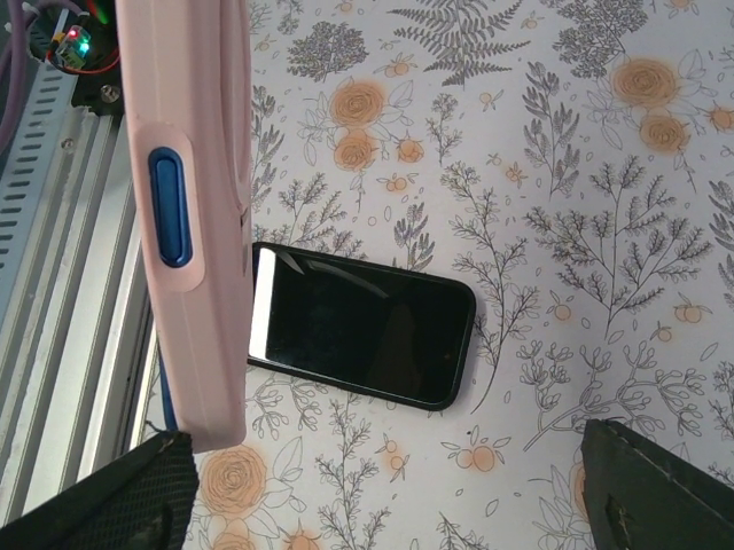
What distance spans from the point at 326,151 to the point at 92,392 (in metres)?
0.219

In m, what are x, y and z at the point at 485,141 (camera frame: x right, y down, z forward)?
(0.080, -0.089, 0.327)

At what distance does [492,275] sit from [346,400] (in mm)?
113

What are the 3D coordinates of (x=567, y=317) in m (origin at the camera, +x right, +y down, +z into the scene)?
(0.115, 0.025, 0.277)

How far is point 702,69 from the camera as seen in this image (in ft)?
1.044

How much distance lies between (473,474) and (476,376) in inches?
2.05

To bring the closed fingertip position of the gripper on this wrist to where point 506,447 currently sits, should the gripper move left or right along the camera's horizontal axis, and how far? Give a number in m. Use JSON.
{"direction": "right", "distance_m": 0.069}

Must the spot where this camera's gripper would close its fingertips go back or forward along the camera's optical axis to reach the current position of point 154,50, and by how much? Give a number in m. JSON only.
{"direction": "back", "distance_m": 0.021}

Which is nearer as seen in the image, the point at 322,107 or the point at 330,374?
the point at 330,374

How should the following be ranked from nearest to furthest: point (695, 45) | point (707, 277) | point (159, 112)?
point (159, 112), point (707, 277), point (695, 45)

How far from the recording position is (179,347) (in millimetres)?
88

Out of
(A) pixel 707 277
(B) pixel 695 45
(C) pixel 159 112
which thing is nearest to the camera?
(C) pixel 159 112

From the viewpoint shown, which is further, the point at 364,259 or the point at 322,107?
the point at 322,107

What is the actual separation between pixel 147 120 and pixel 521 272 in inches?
9.84

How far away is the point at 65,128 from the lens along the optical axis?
1.277ft

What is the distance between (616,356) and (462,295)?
0.296 feet

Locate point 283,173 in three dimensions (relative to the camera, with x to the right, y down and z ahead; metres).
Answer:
(-0.058, -0.071, 0.346)

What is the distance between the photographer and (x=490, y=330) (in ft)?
0.926

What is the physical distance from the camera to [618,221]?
0.292 meters

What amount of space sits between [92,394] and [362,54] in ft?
0.991

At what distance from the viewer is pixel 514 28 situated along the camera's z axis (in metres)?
0.356

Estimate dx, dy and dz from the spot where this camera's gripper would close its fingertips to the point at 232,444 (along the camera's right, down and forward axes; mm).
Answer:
(-32, -1, 3)

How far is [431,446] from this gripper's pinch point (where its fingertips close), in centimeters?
18.3

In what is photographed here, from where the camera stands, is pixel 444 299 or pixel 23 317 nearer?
pixel 444 299

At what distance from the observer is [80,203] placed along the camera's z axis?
0.365m

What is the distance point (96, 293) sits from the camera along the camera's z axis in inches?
13.17

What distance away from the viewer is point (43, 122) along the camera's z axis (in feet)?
1.302
